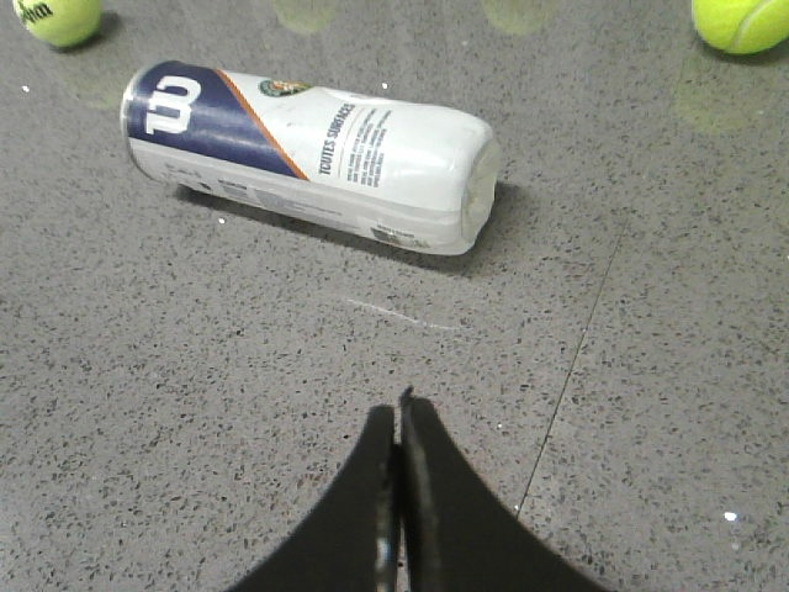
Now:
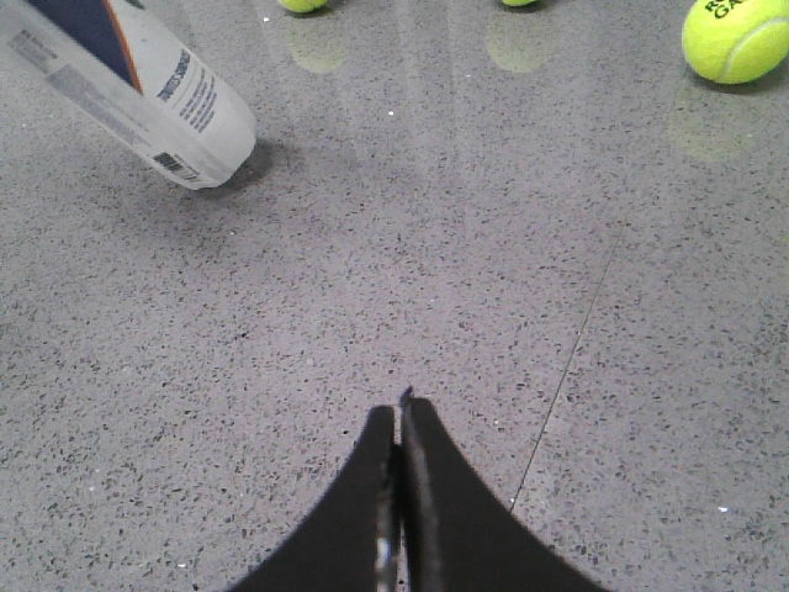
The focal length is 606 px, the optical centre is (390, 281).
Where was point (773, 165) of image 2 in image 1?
[784, 145]
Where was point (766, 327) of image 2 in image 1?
[775, 323]
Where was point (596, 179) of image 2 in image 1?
[600, 161]
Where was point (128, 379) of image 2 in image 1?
[121, 380]
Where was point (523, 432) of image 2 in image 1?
[527, 436]
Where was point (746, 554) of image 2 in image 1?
[753, 563]
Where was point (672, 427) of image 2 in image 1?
[679, 430]
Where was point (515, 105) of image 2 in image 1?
[516, 77]
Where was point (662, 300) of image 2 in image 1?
[669, 294]
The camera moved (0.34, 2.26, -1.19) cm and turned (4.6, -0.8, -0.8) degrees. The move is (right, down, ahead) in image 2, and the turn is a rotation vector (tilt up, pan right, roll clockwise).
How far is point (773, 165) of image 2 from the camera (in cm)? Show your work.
Match in image 1: (784, 145)
Lens distortion: small
With the camera's turn undone = (784, 145) rotated by (-4.6, 0.8, 0.8) degrees = (792, 200)
Disparity in y = 200 - 165 = 35 px
Pixels from centre = 200 - 281 = -81 px
Depth = (focal length * move down - pixels from centre * move ahead) / disparity = (606 * 2.26 - (-81) * (-1.19)) / 35 = (1369.56 - 96.39) / 35 = 1273.17 / 35 = 36.4 cm
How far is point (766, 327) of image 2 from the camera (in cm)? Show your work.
Match in image 1: (775, 323)
Lens distortion: small
With the camera's turn undone = (775, 323) rotated by (-4.6, 0.8, 0.8) degrees = (790, 378)
Disparity in y = 378 - 327 = 51 px
Pixels from centre = 378 - 281 = 97 px
Depth = (focal length * move down - pixels from centre * move ahead) / disparity = (606 * 2.26 - 97 * (-1.19)) / 51 = (1369.56 - (-115.43)) / 51 = 1484.99 / 51 = 29.1 cm
